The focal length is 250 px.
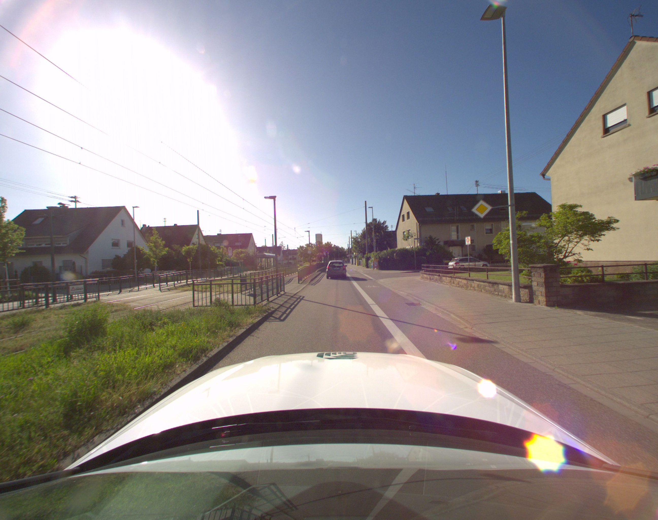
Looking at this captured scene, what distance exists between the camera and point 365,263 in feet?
131

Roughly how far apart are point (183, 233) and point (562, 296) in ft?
185

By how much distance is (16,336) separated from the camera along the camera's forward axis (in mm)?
5674

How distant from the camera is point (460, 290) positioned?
10.2 metres

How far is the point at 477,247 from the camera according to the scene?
32734mm

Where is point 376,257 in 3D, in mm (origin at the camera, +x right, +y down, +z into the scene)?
(5737, -151, 33126)

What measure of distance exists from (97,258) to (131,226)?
22.4ft

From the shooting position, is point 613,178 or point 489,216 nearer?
point 613,178

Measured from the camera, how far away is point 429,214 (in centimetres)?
3326

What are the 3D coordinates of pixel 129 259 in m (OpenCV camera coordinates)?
(-24.26, 0.11, 29.31)

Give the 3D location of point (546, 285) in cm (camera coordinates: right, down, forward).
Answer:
(568, 71, 655)

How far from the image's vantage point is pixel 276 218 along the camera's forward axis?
1170 cm

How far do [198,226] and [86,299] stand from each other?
109 feet

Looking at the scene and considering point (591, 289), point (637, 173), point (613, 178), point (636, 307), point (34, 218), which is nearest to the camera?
point (636, 307)

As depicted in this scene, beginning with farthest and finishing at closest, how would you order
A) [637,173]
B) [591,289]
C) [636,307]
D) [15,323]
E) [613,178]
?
[613,178]
[637,173]
[15,323]
[591,289]
[636,307]

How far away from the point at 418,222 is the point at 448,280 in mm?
21316

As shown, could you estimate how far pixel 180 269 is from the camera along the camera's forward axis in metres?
40.5

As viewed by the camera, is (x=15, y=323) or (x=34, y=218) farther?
(x=34, y=218)

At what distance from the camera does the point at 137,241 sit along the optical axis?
35212mm

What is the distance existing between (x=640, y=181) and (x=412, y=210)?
23876 millimetres

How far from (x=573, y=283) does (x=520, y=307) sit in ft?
5.62

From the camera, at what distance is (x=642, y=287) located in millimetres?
6718

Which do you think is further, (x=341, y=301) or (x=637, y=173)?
(x=637, y=173)
